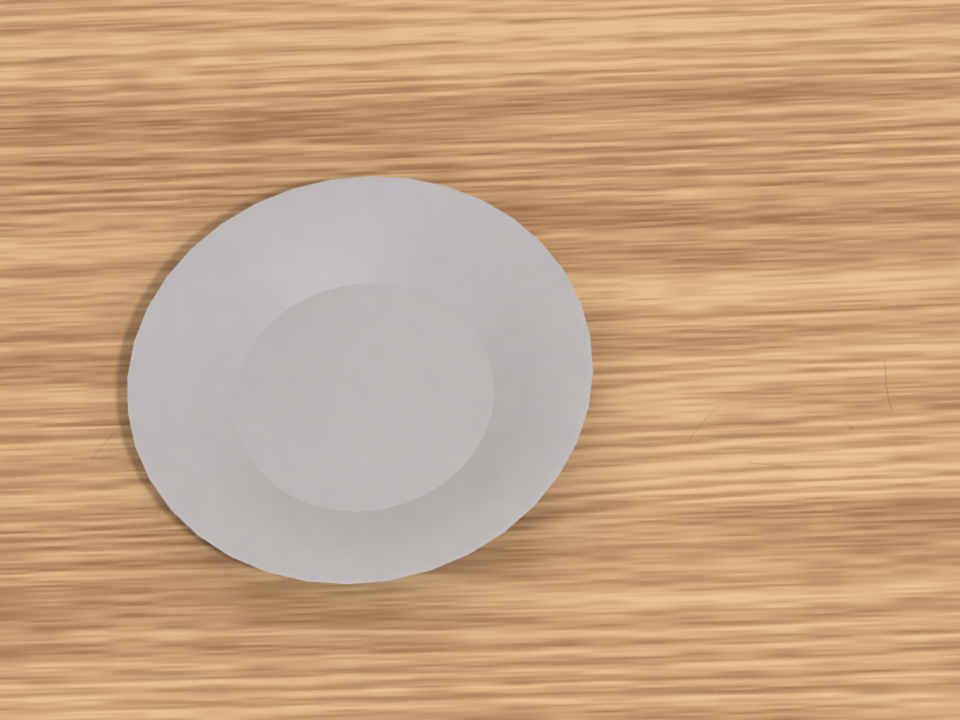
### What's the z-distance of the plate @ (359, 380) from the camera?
About 1.38m.

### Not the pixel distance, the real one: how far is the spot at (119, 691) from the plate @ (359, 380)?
About 0.15m.

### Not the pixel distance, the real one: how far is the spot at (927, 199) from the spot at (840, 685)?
About 0.20m.

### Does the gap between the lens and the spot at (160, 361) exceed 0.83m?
Yes.

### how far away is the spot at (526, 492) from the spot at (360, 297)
About 0.11m.

